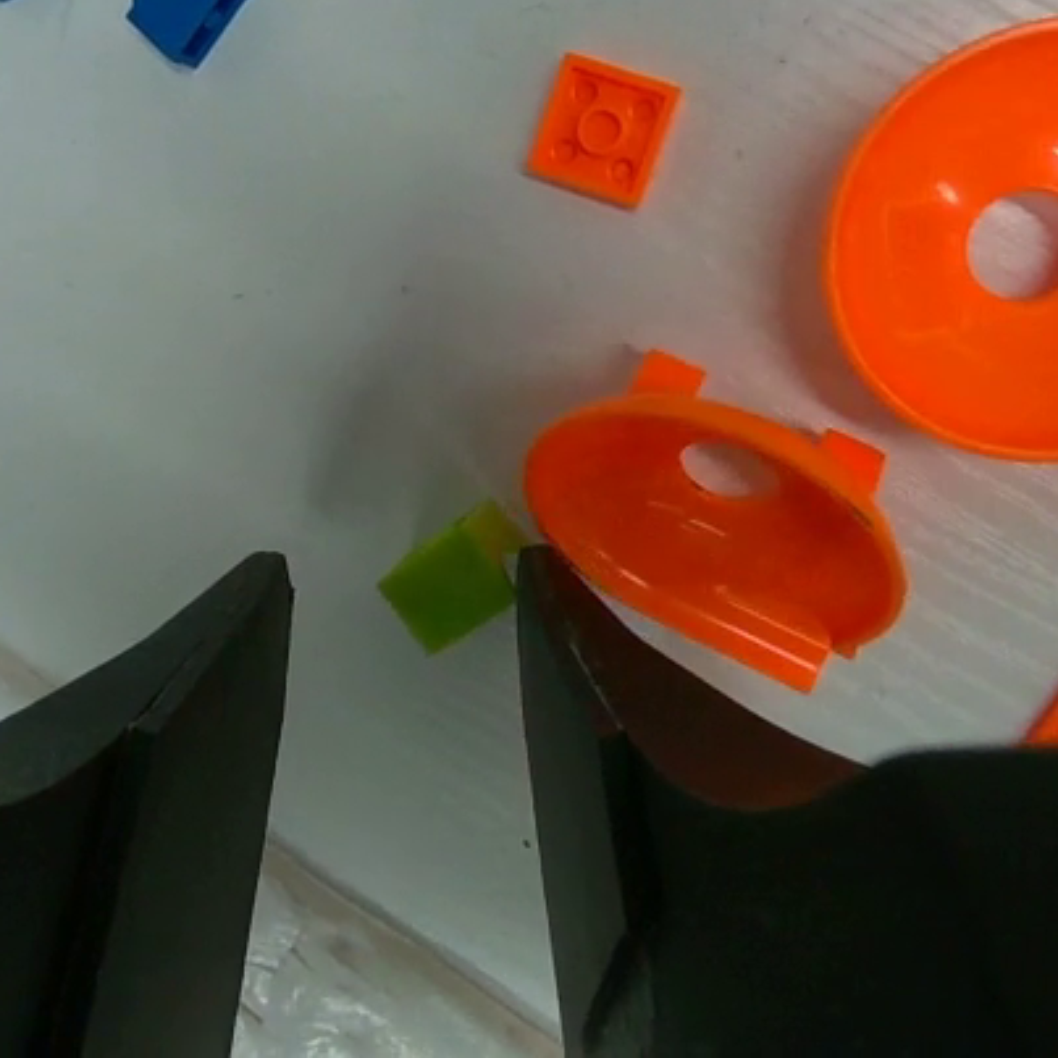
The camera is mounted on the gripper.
If the small orange brick at 605,124 were in the middle of the frame, which direction, left or right, would the camera turn to put the blue brick at 185,6 there instead? -> left
Which direction, left or right, must x grow across the image so that the small orange brick at 605,124 gets a larger x than the blue brick at 185,6? -> right
